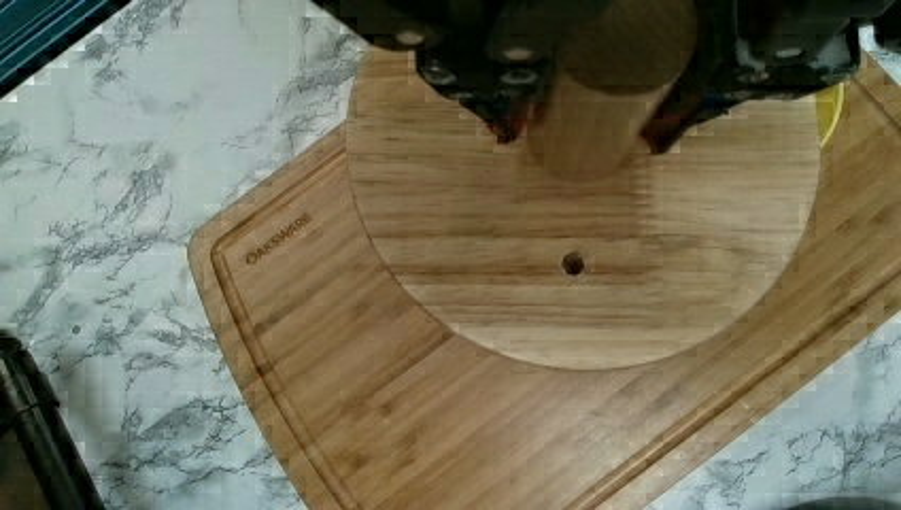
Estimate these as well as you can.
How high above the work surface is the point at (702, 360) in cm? Approximately 1.5 cm
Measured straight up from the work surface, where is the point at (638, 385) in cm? Approximately 2.0 cm
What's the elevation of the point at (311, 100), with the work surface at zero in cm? Approximately 0.0 cm
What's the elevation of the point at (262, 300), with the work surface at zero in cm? Approximately 1.8 cm
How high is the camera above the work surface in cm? Approximately 40.9 cm
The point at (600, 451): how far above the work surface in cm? Approximately 2.3 cm
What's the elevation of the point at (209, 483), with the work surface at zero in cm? Approximately 0.0 cm
